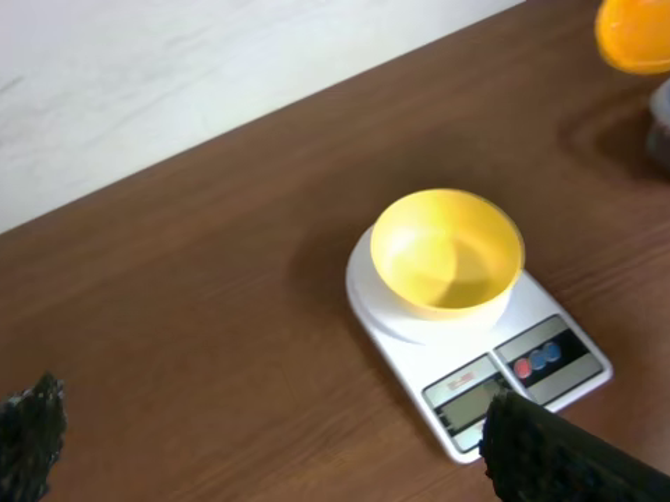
Prompt: To centre the pale yellow bowl at 445,241 in the frame, would a left or right pan of the camera help?
Response: Right.

Prompt: If you guide a person sharing the camera's view toward the white scale at 526,353 by clock directions, with 12 straight ahead, is it closer to 9 o'clock or 3 o'clock?
Response: 3 o'clock.

